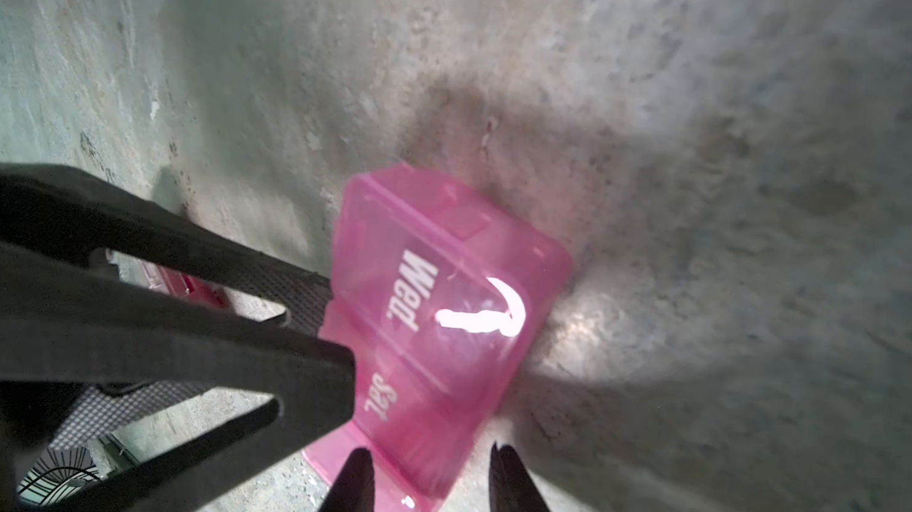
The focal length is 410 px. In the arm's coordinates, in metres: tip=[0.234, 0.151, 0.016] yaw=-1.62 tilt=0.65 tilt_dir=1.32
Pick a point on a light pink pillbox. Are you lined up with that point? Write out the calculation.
Light pink pillbox: pixel (449, 315)
Where the gripper would land if it went straight down: (422, 469)
Error right in the image ≈ 0.008 m
Error up in the image ≈ 0.041 m
Image right, in the arm's axes = (cos(yaw), sin(yaw)) = (cos(-1.62), sin(-1.62)) = (-0.049, -0.999)
Image up, in the arm's axes = (-sin(yaw), cos(yaw)) = (0.999, -0.049)
Move = error right × image right + error up × image up = 0.008 × (-0.049, -0.999) + 0.041 × (0.999, -0.049) = (0.041, -0.010) m
Target = tip + move = (0.234, 0.151) + (0.041, -0.010) = (0.275, 0.141) m
Length of the move = √(0.041² + (-0.010)²) = 0.042 m
Lined up (within 0.02 m)? 0.042 ≥ 0.02, so no
